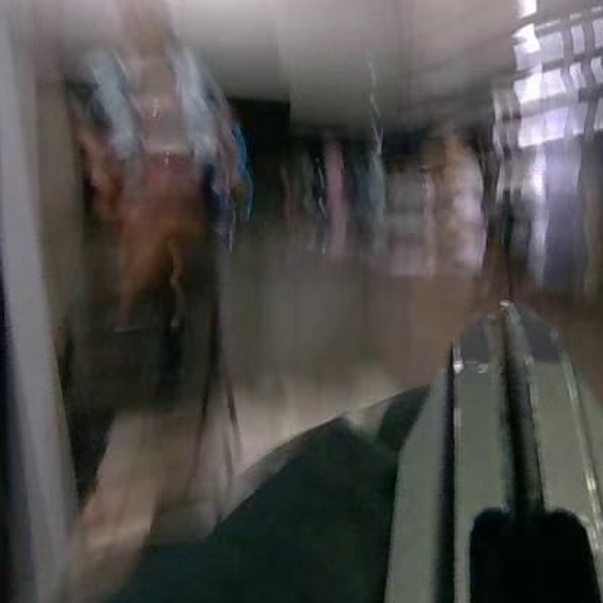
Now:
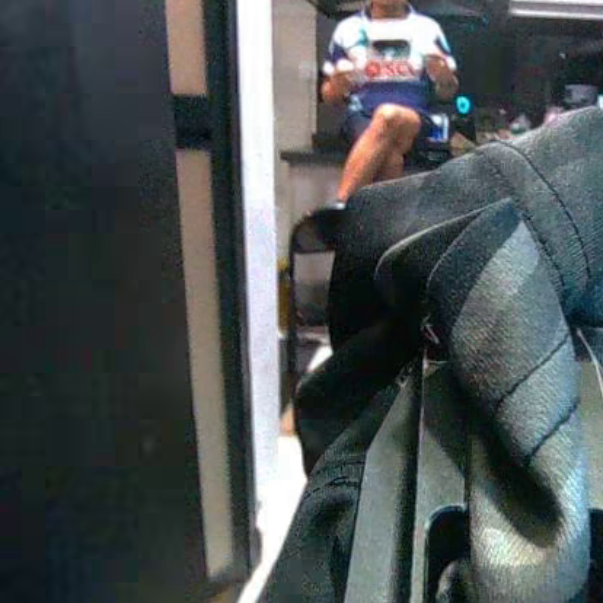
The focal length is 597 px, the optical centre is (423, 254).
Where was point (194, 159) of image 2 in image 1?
out of view
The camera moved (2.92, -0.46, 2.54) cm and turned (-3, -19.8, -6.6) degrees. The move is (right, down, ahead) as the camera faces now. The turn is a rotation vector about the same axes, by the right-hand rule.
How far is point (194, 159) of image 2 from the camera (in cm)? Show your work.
Same point in image 1: out of view, so can't triangulate
Estimated depth: about 92.4 cm
